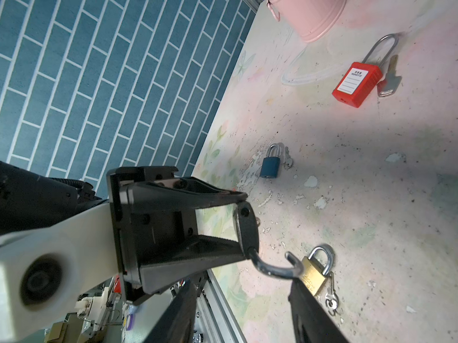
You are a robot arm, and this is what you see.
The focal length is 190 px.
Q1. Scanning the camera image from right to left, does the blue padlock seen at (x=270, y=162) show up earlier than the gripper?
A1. yes

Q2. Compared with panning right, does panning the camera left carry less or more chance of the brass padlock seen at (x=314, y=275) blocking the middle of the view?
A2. less

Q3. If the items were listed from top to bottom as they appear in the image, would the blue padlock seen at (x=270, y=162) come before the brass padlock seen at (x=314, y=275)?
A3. yes

